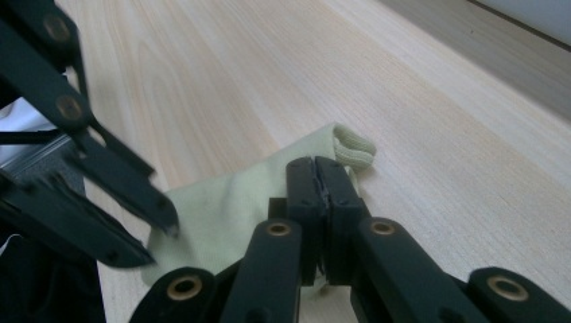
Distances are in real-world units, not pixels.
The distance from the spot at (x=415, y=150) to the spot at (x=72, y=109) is 5.1 inches.
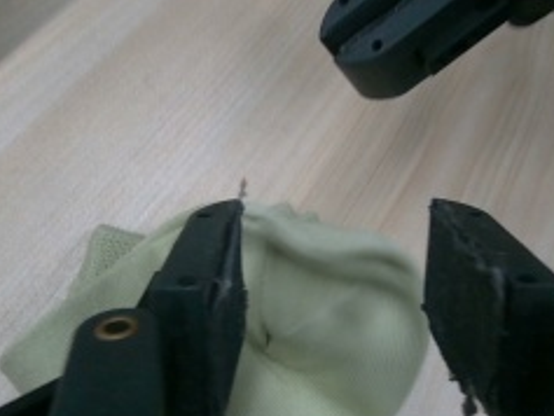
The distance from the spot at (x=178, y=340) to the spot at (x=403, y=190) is 5.2 inches.
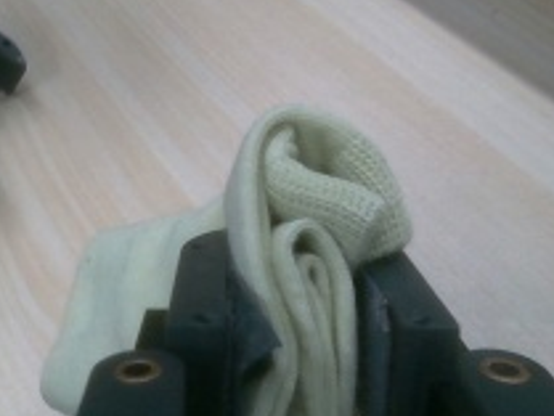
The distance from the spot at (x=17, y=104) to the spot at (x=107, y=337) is 6.7 inches.
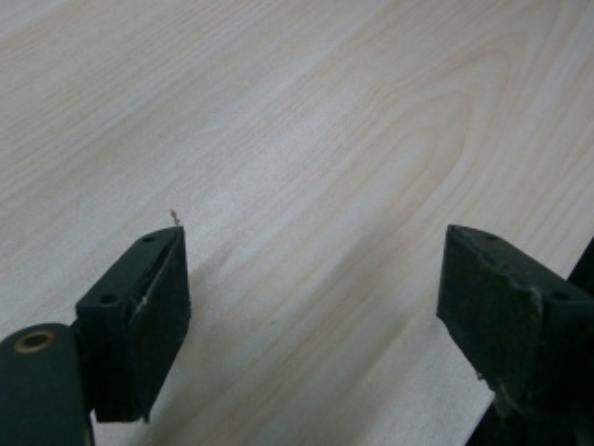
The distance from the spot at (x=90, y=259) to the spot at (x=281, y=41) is 4.0 inches.
